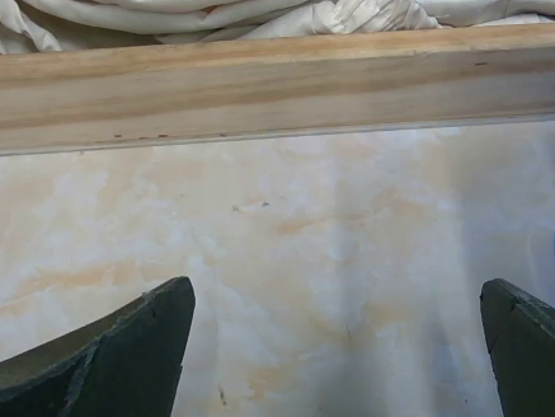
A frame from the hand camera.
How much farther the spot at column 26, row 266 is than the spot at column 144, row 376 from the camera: 12.3 cm.
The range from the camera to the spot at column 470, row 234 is 22.2 cm.
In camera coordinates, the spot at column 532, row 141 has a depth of 24.9 cm.
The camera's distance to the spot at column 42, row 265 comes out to 23.8 cm.
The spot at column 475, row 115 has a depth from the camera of 25.7 cm.
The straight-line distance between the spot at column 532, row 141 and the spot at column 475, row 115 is 3.3 cm.
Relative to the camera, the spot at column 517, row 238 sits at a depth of 21.9 cm.
